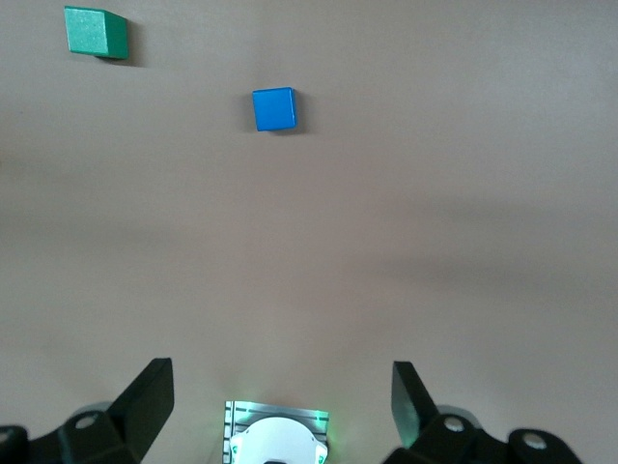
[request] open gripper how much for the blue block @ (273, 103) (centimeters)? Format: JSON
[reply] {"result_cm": 5}
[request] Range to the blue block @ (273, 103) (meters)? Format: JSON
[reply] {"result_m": 0.47}
